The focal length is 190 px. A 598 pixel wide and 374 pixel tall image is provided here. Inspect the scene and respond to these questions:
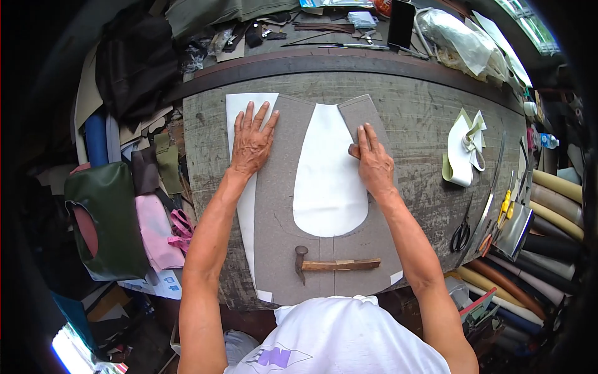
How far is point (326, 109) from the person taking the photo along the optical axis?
16.02 inches

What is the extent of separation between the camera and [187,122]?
1.293 ft

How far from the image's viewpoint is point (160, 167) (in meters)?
0.423

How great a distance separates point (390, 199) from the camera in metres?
0.378

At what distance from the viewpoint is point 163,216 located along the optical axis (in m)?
0.424

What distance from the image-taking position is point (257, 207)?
449mm

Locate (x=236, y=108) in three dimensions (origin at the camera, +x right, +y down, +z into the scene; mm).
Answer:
(-162, -207, 396)

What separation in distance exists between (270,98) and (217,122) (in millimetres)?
139

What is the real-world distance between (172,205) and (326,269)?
1.534 feet

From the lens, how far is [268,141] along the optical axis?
398mm

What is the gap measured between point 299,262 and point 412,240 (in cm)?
27.6

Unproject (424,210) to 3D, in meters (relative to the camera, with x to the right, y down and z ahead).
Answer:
(0.350, 0.042, 0.484)

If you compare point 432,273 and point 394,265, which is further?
point 394,265

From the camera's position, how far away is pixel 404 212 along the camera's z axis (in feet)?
1.193

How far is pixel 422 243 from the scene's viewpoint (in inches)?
12.91

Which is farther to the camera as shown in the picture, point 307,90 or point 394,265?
point 394,265

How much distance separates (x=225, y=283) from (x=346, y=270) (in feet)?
1.179

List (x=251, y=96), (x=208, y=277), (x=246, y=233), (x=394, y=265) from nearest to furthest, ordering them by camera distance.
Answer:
(x=208, y=277) → (x=251, y=96) → (x=246, y=233) → (x=394, y=265)

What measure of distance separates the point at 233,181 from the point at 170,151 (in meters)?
0.247

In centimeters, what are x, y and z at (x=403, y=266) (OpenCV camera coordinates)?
(20.8, 14.7, 34.8)

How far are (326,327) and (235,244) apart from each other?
311 millimetres

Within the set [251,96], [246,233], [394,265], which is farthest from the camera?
[394,265]
